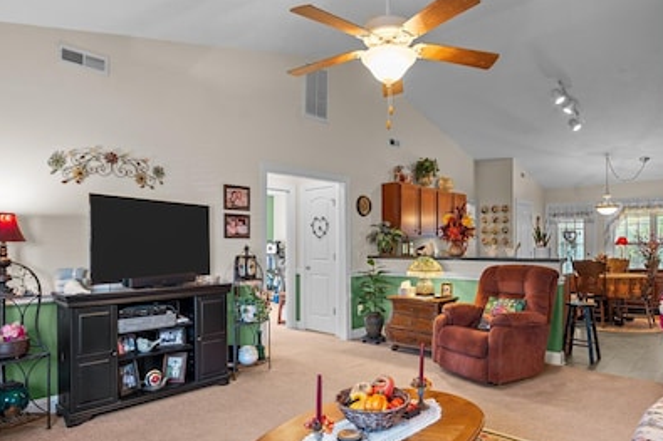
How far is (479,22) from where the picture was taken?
454 cm

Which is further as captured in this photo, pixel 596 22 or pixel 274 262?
pixel 274 262

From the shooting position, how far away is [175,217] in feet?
13.4

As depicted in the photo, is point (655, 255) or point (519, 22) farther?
point (655, 255)

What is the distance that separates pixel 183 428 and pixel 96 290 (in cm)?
131

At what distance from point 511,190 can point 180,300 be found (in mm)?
5869

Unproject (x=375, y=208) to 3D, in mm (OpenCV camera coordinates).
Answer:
(600, -140, 6108)

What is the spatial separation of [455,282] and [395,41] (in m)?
3.45

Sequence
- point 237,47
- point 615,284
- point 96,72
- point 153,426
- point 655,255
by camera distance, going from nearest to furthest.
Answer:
1. point 153,426
2. point 96,72
3. point 237,47
4. point 615,284
5. point 655,255

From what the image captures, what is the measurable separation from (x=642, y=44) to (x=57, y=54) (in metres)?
5.19

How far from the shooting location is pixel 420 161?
660cm

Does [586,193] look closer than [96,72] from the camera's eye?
No

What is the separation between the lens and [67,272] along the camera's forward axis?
11.7 feet

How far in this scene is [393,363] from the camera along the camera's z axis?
460cm

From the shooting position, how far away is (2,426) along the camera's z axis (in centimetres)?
309

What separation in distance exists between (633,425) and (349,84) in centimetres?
465

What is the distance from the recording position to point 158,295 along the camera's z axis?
3.66 metres

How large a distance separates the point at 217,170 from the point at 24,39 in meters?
1.72

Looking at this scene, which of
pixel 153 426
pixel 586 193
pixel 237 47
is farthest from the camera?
pixel 586 193

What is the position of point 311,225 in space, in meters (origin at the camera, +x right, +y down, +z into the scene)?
(-0.26, 0.09, 6.25)

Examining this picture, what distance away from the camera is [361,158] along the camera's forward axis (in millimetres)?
5949

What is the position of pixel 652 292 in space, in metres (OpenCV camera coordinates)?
(4.86, 1.10, 6.53)

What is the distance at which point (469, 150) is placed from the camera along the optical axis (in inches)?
300
